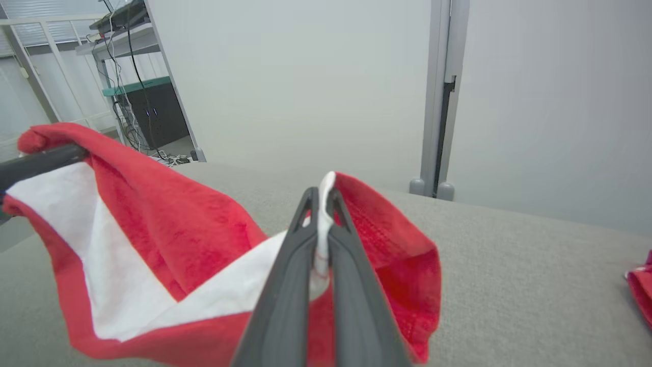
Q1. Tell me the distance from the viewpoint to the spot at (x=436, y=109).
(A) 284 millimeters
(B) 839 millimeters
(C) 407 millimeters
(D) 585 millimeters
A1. D

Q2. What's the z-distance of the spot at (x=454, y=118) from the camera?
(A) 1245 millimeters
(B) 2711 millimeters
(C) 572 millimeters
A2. C

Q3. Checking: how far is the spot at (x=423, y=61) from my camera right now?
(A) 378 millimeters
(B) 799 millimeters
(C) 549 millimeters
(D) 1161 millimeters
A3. C

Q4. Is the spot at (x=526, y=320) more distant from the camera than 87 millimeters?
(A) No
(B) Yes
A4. B

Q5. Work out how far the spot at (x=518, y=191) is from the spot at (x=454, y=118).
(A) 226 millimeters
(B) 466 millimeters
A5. A

